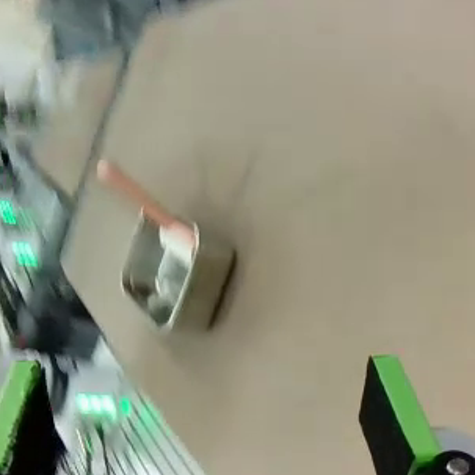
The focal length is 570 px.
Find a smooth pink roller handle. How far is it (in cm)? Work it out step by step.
Pixel: (113, 177)
Opposite edges: (97, 165), (195, 243)
Apparent size = √((195 - 97)² + (243 - 165)²) = 125 px
Real size ≈ 13.8 cm
Depth = focal length × real size / apparent size = 570 × 13.8 / 125 = 62.9 cm
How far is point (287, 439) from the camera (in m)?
0.482
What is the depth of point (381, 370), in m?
0.134
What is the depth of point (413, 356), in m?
0.399
